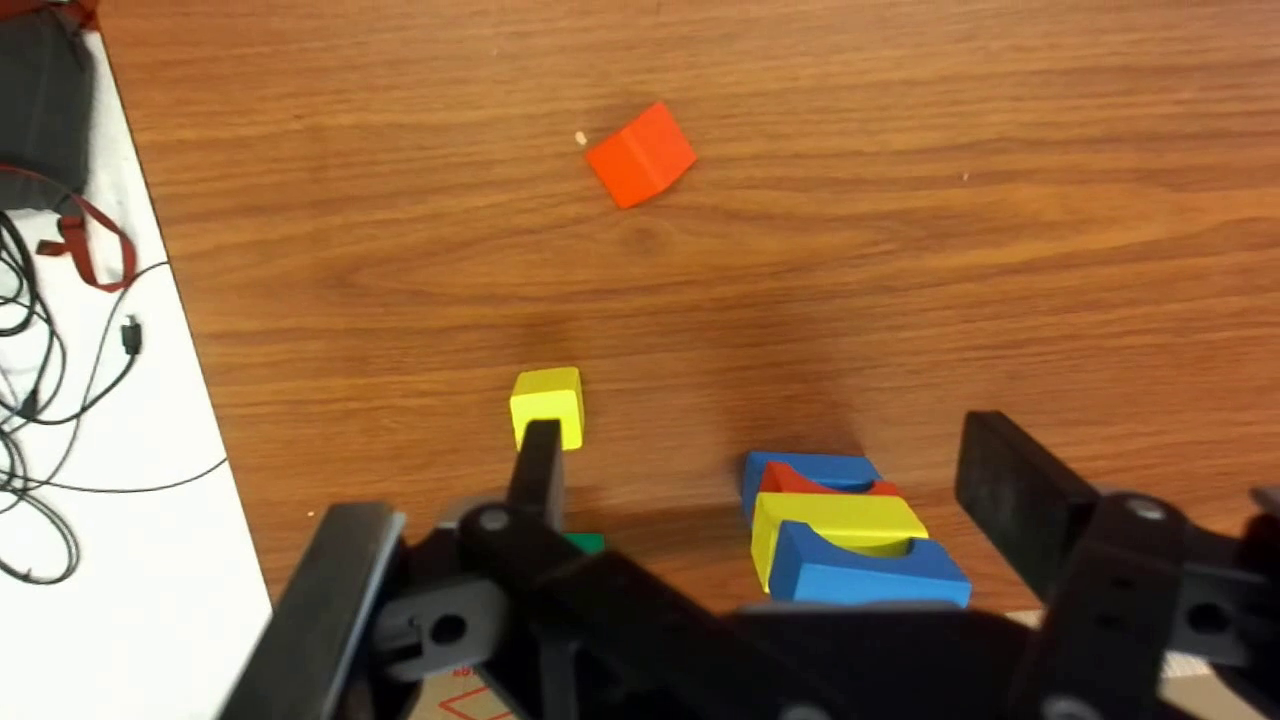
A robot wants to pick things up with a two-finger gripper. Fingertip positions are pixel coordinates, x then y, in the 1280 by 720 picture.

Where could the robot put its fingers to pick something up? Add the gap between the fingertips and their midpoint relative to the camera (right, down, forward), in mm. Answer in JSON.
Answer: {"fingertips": [[604, 105], [674, 207]], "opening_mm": 52, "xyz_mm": [0, -86, 312]}

